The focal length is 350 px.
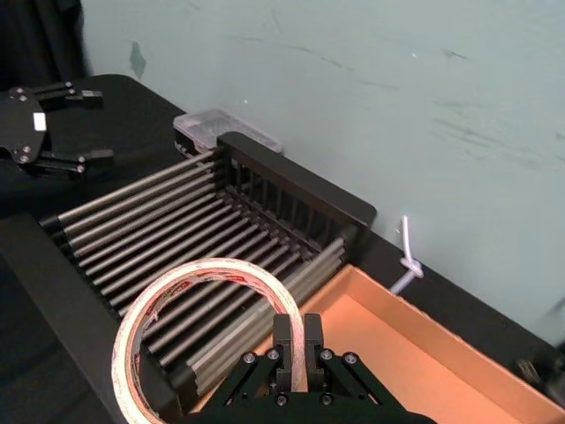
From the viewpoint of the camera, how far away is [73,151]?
20.74 inches

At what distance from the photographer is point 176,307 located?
12.82 inches

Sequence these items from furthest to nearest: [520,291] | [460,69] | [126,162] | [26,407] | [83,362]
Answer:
[126,162] > [520,291] > [460,69] > [26,407] > [83,362]

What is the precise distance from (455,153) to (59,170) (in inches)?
14.52

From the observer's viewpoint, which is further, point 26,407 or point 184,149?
point 184,149

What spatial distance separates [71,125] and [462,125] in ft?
1.941

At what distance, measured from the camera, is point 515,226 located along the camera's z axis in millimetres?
333

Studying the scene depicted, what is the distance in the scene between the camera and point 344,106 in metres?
0.409

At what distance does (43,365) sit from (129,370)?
0.176 metres

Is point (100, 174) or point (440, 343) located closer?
point (440, 343)

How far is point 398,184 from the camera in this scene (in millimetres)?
403

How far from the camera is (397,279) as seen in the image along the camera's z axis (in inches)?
15.32

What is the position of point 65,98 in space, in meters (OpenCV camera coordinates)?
(-0.217, -0.118, 0.341)

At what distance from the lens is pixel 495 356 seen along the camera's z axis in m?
0.328

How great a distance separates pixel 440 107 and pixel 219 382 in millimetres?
310

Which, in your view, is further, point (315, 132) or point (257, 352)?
point (315, 132)

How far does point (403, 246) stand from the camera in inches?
16.44

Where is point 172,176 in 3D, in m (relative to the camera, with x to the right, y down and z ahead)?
(-0.127, -0.046, 0.394)

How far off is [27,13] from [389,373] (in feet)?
3.102

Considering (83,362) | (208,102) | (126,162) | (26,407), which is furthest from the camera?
(208,102)

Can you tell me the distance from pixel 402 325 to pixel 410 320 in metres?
0.014

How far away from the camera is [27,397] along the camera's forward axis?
26.4cm

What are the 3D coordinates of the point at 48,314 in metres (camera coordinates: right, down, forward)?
(-0.153, 0.063, 0.223)
